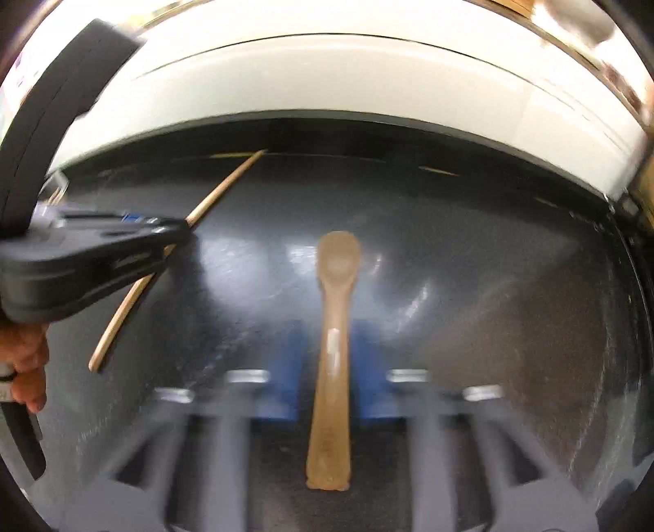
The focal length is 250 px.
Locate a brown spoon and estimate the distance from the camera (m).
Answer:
(333, 327), 0.126 m

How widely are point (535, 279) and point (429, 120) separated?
15.6 cm

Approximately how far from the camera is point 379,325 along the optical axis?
13.4 centimetres

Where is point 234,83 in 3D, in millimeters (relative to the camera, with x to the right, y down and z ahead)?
(-83, -164, 166)

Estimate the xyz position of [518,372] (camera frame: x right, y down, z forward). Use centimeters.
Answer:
(11.8, 6.4, 11.3)

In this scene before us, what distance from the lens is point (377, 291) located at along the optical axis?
0.144 metres

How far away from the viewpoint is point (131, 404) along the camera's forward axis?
10.5 cm

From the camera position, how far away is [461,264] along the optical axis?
0.152 metres

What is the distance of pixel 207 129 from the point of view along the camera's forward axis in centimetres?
19.6

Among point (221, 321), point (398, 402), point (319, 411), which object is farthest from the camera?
point (221, 321)

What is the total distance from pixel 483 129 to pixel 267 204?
198 millimetres

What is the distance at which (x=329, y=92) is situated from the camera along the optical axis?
6.71 inches

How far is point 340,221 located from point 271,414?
0.431ft

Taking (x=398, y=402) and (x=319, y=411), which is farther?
(x=319, y=411)

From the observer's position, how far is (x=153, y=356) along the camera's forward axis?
0.122m

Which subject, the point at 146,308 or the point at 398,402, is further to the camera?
the point at 146,308

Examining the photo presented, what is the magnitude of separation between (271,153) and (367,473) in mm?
252

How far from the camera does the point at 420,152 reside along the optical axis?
0.621 feet
